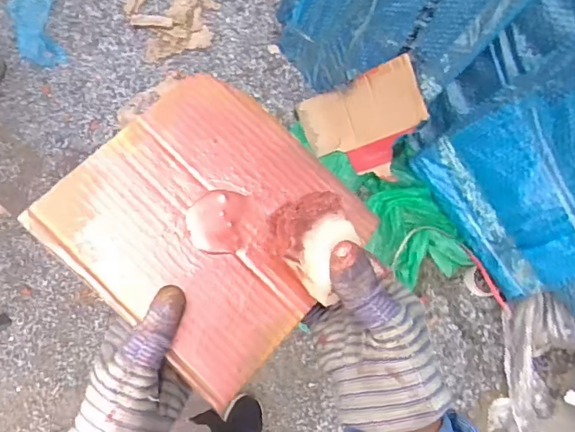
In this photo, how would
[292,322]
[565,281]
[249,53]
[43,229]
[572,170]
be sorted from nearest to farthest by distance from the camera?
[43,229] < [292,322] < [572,170] < [565,281] < [249,53]

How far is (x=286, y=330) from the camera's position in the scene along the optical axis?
330mm

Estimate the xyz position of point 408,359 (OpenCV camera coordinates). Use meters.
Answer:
(0.067, 0.082, 0.289)

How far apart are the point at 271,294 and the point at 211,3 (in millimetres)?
1280

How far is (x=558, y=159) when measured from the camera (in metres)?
1.074

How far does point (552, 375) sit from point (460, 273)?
0.317m

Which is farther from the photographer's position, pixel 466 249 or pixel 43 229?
pixel 466 249

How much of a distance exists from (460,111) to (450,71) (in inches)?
3.61

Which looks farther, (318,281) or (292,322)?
(292,322)

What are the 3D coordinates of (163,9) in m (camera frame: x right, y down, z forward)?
(-0.359, -0.591, 1.386)

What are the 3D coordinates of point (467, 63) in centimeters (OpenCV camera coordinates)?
(37.6, -32.5, 113.0)

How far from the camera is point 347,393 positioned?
0.313 m

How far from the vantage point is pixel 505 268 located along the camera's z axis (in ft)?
4.011

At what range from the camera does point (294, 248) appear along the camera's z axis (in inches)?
11.29

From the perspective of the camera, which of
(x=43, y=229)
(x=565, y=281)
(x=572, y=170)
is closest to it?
(x=43, y=229)

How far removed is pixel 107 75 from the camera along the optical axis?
1326 mm

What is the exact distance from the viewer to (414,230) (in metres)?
1.226

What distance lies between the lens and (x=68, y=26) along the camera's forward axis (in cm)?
134.7

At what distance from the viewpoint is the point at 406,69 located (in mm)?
1178

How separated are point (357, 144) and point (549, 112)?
39.6 cm

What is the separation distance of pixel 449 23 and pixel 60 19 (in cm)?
102.8

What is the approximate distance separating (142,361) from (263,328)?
3.36 inches

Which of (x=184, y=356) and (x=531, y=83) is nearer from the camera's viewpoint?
(x=184, y=356)
